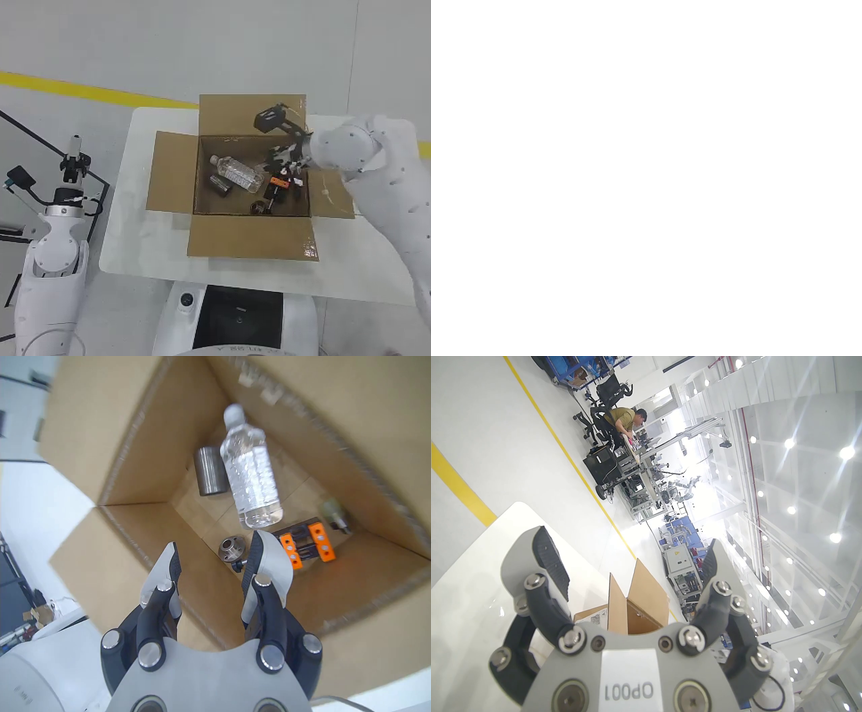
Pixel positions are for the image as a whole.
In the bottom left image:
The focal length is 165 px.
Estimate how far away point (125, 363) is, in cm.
15.1
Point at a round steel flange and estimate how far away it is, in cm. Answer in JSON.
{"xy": [229, 548], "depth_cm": 29.8}
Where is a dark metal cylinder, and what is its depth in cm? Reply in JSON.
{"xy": [209, 471], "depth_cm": 26.3}
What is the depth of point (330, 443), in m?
0.13
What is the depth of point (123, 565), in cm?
22.1
